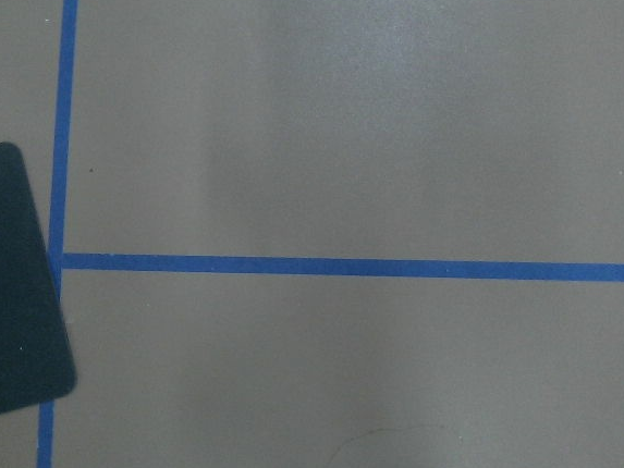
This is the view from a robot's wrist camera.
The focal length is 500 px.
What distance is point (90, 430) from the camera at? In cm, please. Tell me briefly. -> The distance between the lens and point (90, 430) is 31.1 centimeters.
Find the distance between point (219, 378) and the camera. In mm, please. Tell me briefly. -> Point (219, 378) lies at roughly 304 millimeters from the camera.
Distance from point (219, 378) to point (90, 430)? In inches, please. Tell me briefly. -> Point (90, 430) and point (219, 378) are 3.4 inches apart.
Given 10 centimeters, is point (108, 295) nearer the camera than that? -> No
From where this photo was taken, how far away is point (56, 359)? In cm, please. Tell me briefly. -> Point (56, 359) appears at a camera distance of 31.4 centimeters.
